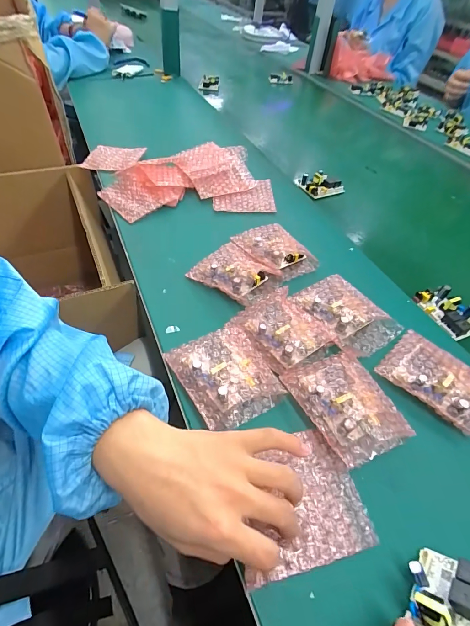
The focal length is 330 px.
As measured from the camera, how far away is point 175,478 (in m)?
0.23

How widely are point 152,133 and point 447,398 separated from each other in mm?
1204

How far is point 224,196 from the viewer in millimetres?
620

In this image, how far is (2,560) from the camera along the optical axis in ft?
1.16

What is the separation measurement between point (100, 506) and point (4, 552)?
0.20m

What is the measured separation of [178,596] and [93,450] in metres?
0.55

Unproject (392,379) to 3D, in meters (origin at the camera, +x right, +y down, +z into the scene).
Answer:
(0.176, 0.074, 0.367)

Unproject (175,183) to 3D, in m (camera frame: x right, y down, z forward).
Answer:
(-0.112, -0.243, 0.615)

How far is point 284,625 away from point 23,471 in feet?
1.11

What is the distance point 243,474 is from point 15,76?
0.73 meters

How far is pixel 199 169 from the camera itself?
0.63 metres

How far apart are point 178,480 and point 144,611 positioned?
2.888ft

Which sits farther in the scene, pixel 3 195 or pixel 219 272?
pixel 3 195

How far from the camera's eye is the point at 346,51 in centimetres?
128.4

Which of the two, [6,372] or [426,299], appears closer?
[6,372]

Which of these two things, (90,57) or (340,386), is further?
(90,57)

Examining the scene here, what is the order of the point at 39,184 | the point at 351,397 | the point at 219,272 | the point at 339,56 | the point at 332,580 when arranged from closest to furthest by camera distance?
the point at 332,580 < the point at 351,397 < the point at 219,272 < the point at 39,184 < the point at 339,56

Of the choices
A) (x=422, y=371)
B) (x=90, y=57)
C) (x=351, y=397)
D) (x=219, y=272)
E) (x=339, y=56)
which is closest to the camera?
(x=351, y=397)

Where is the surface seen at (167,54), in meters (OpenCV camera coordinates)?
(-0.218, -0.832, 1.057)

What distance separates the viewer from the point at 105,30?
1163 mm

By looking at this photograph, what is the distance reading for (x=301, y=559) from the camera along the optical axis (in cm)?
26.5

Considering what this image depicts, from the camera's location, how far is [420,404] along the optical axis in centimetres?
36.2

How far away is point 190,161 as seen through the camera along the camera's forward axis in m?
0.66
